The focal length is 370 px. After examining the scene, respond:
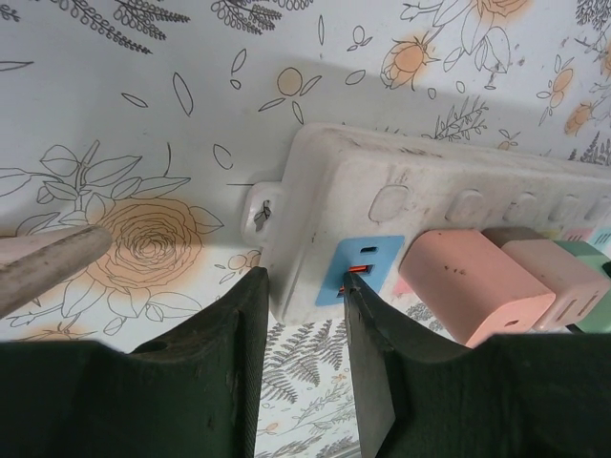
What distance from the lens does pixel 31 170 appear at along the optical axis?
0.10 metres

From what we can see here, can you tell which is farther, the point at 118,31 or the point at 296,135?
the point at 296,135

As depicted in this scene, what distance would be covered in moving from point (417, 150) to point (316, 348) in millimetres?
142

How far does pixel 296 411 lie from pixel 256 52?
0.795 feet

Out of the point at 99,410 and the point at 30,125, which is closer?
the point at 99,410

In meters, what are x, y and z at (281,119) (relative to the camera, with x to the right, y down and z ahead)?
(-0.007, -0.039, 0.131)

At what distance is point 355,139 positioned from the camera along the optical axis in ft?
0.41

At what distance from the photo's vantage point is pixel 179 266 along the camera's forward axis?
0.15 metres

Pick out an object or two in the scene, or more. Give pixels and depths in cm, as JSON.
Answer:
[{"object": "strip", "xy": [430, 191], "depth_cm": 14.0}, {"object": "blue socket", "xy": [368, 261], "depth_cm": 14.8}]

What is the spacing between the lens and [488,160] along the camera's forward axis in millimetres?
160

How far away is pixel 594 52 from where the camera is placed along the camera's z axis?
187mm

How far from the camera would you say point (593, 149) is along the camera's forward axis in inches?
9.55

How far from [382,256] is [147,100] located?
0.10m

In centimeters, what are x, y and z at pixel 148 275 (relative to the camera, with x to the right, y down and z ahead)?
(-5.9, 1.8, 14.4)

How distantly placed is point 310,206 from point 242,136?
0.03 metres

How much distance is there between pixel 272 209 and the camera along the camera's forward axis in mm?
148

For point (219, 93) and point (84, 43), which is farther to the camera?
point (219, 93)

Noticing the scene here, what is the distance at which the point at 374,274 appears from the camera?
155 mm
